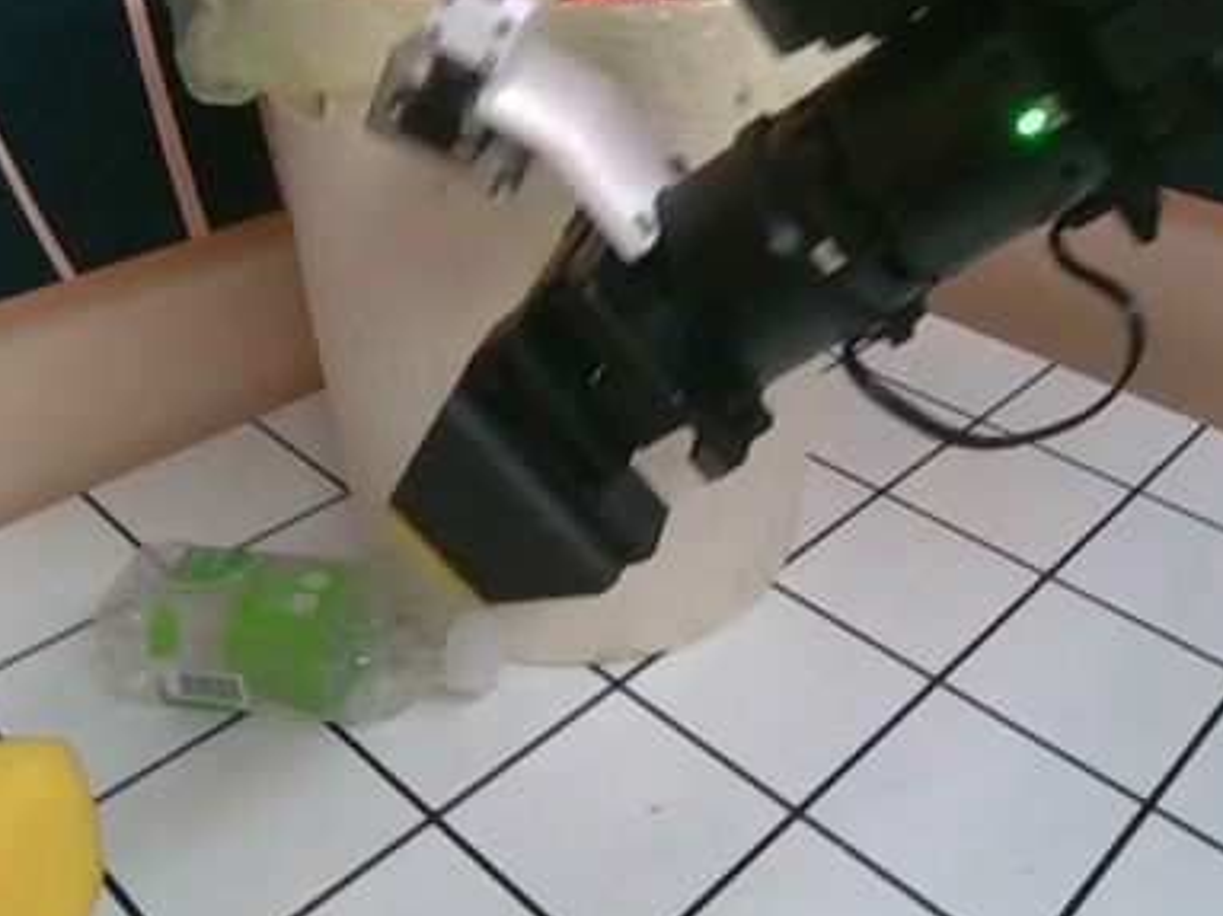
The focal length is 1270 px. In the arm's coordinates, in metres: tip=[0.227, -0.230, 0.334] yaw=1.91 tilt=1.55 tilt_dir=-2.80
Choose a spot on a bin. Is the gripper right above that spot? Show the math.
Bin: at (368, 272)
Where the gripper would land: below the picture
Offset right in the picture ≈ -0.123 m
Offset up in the picture ≈ 0.367 m
Picture right, in the arm's axes = (cos(yaw), sin(yaw)) = (cos(1.91), sin(1.91)) = (-0.333, 0.943)
Picture up, in the arm's axes = (-sin(yaw), cos(yaw)) = (-0.943, -0.333)
Move = offset right × picture right + offset up × picture up = -0.123 × (-0.333, 0.943) + 0.367 × (-0.943, -0.333) = (-0.305, -0.238) m
Target = tip + move = (0.227, -0.230) + (-0.305, -0.238) = (-0.078, -0.468) m
Length of the move = √((-0.305)² + (-0.238)²) = 0.387 m
Lined up (within 0.02 m)? 0.387 ≥ 0.02, so no
